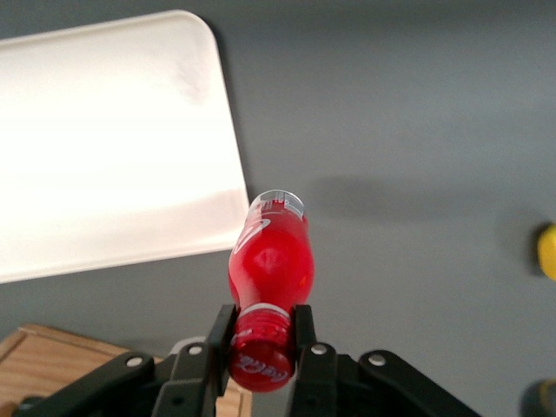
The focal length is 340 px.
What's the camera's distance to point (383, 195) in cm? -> 41.3
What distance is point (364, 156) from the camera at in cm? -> 39.5
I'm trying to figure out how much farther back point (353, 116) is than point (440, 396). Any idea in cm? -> 29.3
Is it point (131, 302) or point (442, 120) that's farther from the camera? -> point (131, 302)
